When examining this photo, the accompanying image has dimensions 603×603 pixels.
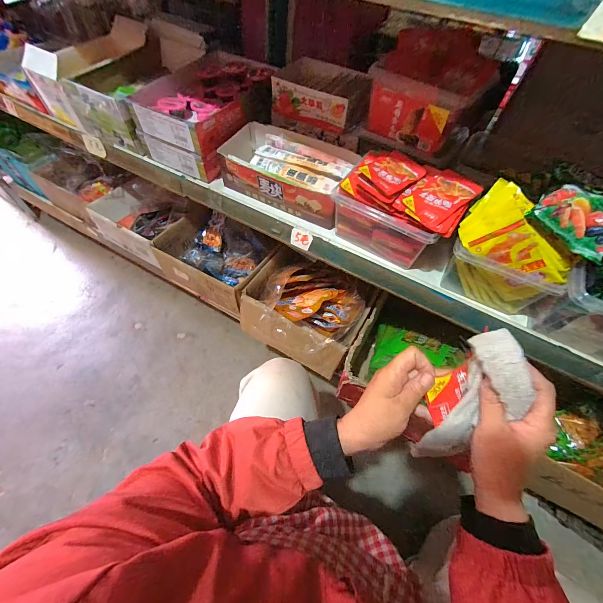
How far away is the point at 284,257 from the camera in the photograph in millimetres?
756

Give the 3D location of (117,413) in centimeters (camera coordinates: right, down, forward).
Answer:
(-51.1, 31.1, 79.8)

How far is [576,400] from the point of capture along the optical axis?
0.623 meters

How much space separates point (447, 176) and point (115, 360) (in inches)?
38.64

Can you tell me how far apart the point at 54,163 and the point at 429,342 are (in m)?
1.194

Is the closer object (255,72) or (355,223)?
(355,223)

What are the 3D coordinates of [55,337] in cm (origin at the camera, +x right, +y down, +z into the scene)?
(-76.5, 11.1, 89.5)

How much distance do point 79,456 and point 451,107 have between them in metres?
1.095

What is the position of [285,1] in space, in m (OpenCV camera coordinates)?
(-0.031, -0.600, 0.576)

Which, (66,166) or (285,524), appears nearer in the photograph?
(285,524)

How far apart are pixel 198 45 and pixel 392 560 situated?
1062 mm

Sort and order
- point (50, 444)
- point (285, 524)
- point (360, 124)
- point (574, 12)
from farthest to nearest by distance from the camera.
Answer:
point (50, 444) → point (360, 124) → point (285, 524) → point (574, 12)

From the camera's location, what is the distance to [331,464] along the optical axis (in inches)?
30.77

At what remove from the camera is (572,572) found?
2.211ft

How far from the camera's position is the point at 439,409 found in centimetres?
31.9

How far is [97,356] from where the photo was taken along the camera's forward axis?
88.5 cm

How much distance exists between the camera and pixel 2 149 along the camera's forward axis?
88.4cm

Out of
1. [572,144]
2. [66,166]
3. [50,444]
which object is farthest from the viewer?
[66,166]

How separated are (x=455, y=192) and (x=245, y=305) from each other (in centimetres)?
47.2

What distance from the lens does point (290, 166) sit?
555 millimetres

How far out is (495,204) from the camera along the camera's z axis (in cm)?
39.4

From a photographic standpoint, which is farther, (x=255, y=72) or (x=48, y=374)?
(x=48, y=374)

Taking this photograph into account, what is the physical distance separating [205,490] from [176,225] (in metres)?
0.676
